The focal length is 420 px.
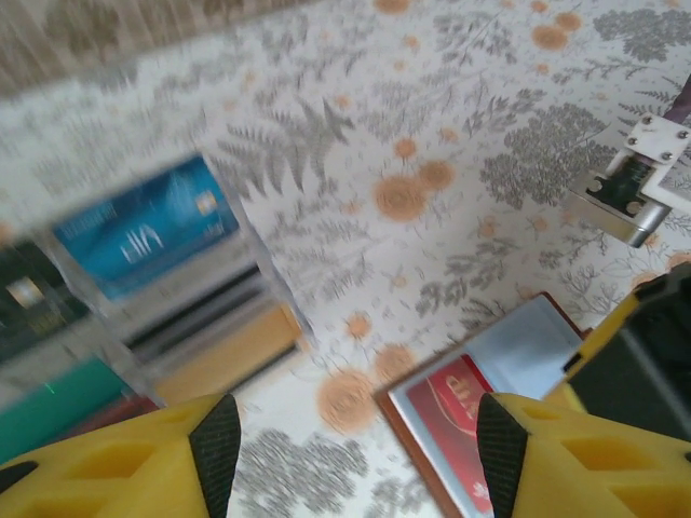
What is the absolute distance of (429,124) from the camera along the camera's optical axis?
1.314 ft

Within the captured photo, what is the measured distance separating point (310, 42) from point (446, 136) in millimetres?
182

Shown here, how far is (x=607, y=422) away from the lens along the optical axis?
0.240ft

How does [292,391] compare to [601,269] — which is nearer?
[292,391]

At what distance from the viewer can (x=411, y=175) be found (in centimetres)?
37.4

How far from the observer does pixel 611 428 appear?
2.78 inches

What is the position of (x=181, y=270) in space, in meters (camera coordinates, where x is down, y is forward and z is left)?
(0.006, 0.252, 0.101)

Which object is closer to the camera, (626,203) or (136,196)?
(626,203)

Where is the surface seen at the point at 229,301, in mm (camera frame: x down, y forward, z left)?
(26, 256, 73)

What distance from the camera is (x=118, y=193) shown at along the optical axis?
0.223m

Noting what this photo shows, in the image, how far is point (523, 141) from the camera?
1.302 ft

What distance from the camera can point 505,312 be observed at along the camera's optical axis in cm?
32.1

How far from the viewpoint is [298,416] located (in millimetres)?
283

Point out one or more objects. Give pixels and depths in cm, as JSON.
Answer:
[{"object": "holder", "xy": [529, 345], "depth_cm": 29.6}, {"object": "red card", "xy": [459, 405], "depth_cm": 28.0}]

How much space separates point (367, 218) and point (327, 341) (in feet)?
0.358

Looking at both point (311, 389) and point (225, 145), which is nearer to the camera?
point (311, 389)

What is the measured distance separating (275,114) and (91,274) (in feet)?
0.769

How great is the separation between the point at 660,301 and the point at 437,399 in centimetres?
15.5
